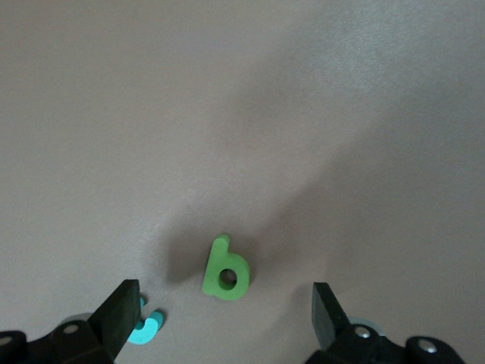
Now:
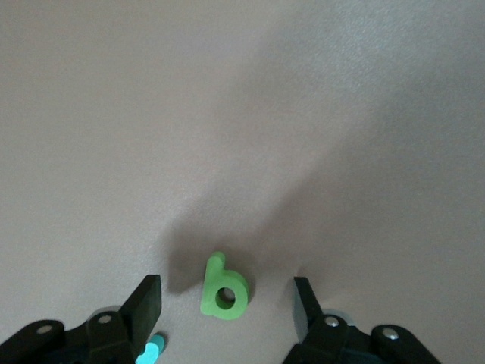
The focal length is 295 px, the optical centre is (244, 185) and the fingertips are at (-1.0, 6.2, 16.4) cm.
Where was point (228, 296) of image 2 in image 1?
[230, 278]
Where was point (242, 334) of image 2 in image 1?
[240, 315]
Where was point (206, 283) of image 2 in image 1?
[210, 263]
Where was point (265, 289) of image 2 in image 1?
[267, 273]
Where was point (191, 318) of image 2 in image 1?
[191, 297]
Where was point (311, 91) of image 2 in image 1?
[325, 88]
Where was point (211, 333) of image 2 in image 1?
[210, 312]
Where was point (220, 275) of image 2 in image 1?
[223, 257]
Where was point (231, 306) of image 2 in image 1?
[232, 287]
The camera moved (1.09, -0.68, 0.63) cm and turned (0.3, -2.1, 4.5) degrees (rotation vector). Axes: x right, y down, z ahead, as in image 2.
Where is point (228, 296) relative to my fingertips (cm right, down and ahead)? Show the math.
Match in image 1: (230, 278)
Lens distortion: small
Without the rotation = (230, 278) rotated by (-0.3, 2.1, -4.5) degrees = (248, 280)
Shift in x = 248 − 228 = 20 px
Pixels from centre = 248 − 244 = 4 px
Depth = (focal length × move right − pixels from centre × move ahead) ÷ shift = (295 × 1.09 − 4 × 0.63) ÷ 20 = (321.55 − 2.52) ÷ 20 = 319.03 ÷ 20 = 16.0 cm
Right of the camera = (x − centre x) × depth ÷ focal length = (228 − 244) × 16.0 ÷ 295 = -0.9 cm
Down from the camera = (y − centre y) × depth ÷ focal length = (296 − 185) × 16.0 ÷ 295 = 6.0 cm
Offset = (right, down, depth) − fingertips = (-0.9, 6.0, 16.0) − (-1.0, 6.2, 16.4) = (0.1, -0.2, -0.4) cm
If I closed now, would that point be between the fingertips? yes
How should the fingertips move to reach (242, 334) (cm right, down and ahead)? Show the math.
Match in image 1: (240, 315)
Lens distortion: small
Without the rotation = (240, 315) rotated by (-0.3, 2.1, -4.5) degrees = (261, 316)
Shift in x = 261 − 242 = 19 px
Pixels from centre = 261 − 244 = 17 px
Depth = (focal length × move right − pixels from centre × move ahead) ÷ shift = (295 × 1.09 − 17 × 0.63) ÷ 19 = (321.55 − 10.71) ÷ 19 = 310.84 ÷ 19 = 16.4 cm
Right of the camera = (x − centre x) × depth ÷ focal length = (242 − 244) × 16.4 ÷ 295 = -0.1 cm
Down from the camera = (y − centre y) × depth ÷ focal length = (334 − 185) × 16.4 ÷ 295 = 8.3 cm
Offset = (right, down, depth) − fingertips = (-0.1, 8.3, 16.4) − (-1.0, 6.2, 16.4) = (0.9, 2.1, 0.0) cm
If I closed now, would that point be between the fingertips? no
